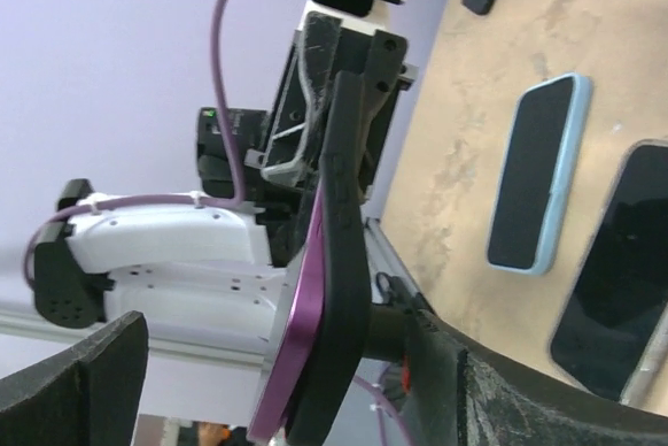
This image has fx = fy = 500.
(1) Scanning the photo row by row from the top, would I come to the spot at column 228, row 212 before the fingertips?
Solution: Yes.
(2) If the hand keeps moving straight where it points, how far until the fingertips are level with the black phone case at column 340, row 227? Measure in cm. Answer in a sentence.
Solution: Only counting the approach direction, the black phone case at column 340, row 227 is forward of the fingertip plane by 1.4 centimetres.
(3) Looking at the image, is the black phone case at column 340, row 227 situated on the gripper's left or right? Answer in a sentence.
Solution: From the hand's current position, the black phone case at column 340, row 227 is to the right.
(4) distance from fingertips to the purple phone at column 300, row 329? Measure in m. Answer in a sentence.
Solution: The gap from the gripper tips to the purple phone at column 300, row 329 is around 0.023 metres.
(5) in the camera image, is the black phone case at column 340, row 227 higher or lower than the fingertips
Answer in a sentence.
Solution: In the camera image, the black phone case at column 340, row 227 appears higher than the fingertips.
